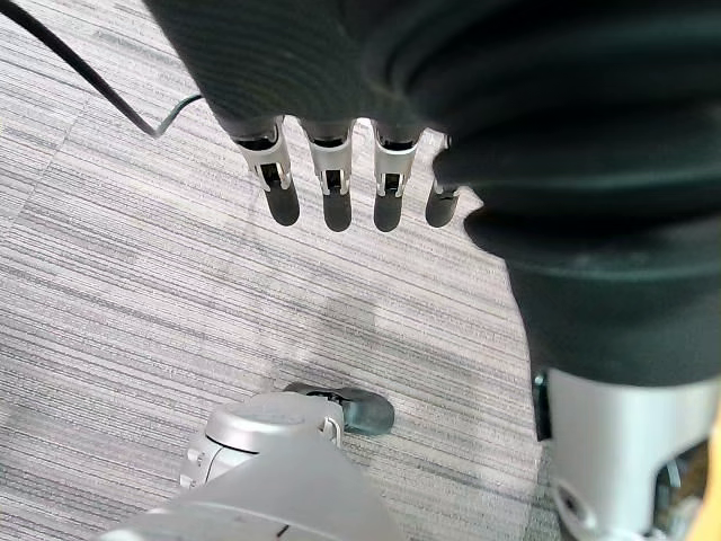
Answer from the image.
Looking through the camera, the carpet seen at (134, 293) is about 0.518 m away.
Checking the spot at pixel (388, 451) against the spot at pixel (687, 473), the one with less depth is the spot at pixel (687, 473).
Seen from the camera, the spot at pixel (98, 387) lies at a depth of 0.488 m.
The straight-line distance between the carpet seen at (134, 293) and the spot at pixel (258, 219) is 0.216 m.
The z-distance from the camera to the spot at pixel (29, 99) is 0.540 m.
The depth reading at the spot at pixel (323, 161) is 0.153 m.
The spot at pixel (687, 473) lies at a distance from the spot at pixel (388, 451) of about 0.552 m.
